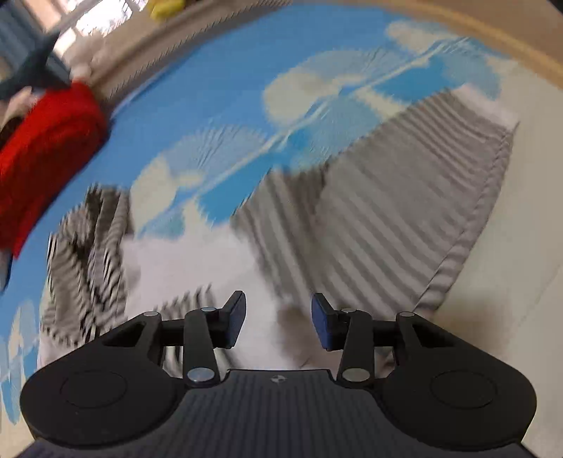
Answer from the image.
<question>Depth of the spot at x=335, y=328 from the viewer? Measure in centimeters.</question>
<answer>9.2 cm</answer>
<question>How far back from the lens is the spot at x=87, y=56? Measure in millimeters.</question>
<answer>720 mm</answer>
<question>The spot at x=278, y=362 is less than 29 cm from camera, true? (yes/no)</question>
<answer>Yes</answer>
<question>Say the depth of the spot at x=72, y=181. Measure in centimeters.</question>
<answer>57.6 cm</answer>
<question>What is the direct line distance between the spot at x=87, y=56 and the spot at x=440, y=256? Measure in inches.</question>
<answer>54.2 in</answer>
